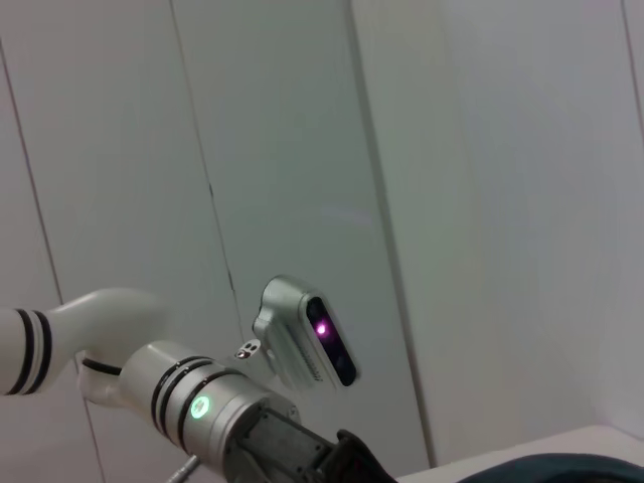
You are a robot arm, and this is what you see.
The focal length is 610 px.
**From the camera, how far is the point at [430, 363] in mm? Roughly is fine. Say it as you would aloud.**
one thousand two hundred twenty-seven millimetres

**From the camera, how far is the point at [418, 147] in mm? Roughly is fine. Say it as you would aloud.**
one thousand sixty-one millimetres

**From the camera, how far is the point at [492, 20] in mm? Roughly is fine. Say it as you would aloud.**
seven hundred forty-nine millimetres

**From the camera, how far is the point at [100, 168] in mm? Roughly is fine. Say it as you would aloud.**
one thousand two hundred ninety-seven millimetres

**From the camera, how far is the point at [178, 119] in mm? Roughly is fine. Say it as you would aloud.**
one thousand three hundred millimetres

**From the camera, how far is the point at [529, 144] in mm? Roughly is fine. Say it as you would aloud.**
seven hundred twenty-seven millimetres

